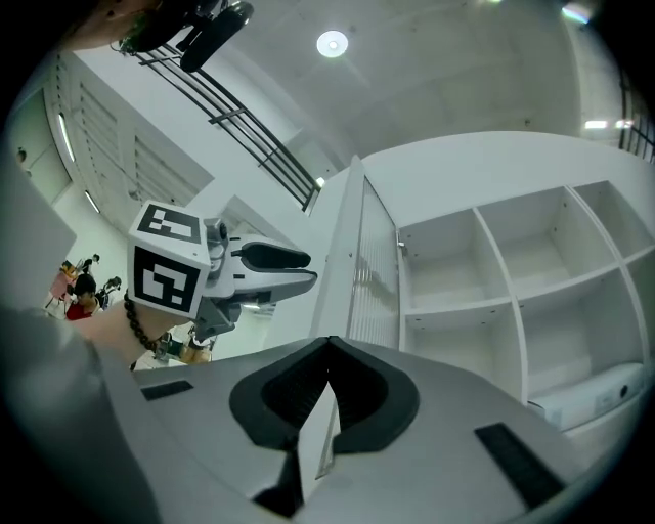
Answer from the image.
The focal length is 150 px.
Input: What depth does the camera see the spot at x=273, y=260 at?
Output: 20.0cm
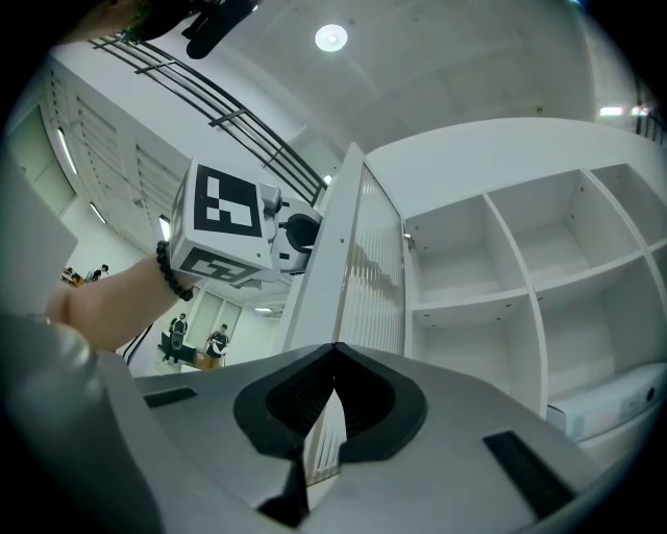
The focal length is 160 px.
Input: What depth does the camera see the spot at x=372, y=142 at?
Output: 318.4cm
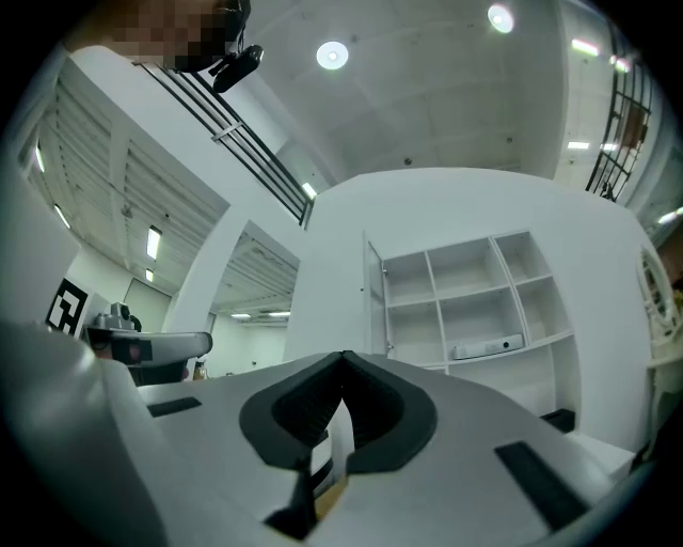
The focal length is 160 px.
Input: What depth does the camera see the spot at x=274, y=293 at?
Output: 341.8cm
